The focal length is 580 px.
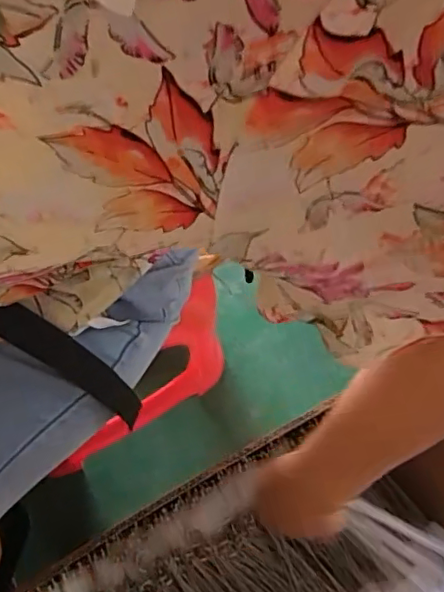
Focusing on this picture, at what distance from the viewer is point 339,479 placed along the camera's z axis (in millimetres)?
420

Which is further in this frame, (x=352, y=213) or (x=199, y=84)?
(x=352, y=213)

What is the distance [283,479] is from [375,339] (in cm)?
21.6

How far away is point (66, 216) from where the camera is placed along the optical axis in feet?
0.648

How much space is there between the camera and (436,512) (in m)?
0.760

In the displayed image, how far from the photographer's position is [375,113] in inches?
6.84

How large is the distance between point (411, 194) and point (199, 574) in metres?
0.639

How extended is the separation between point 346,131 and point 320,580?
2.201ft

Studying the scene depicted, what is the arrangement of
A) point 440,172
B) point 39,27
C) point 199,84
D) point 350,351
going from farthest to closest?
point 350,351
point 440,172
point 199,84
point 39,27

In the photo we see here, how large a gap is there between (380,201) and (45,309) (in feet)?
0.722

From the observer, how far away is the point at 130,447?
0.992 metres

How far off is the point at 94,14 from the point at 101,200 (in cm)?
6.3

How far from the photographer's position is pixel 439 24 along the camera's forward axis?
0.147 meters

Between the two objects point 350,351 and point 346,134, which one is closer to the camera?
point 346,134

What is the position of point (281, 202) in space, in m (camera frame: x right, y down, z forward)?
(0.020, -0.031, 0.207)

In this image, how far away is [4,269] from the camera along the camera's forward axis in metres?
0.210

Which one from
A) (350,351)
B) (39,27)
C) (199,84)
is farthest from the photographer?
(350,351)

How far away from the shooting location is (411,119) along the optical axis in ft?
0.573

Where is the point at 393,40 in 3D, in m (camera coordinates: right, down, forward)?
(0.041, -0.062, 0.154)

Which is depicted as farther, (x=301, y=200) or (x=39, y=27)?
(x=301, y=200)

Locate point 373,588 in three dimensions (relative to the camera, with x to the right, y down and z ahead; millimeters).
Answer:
(179, 353, 690)

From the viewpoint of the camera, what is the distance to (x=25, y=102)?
160 mm

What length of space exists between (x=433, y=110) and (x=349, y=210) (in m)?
0.051
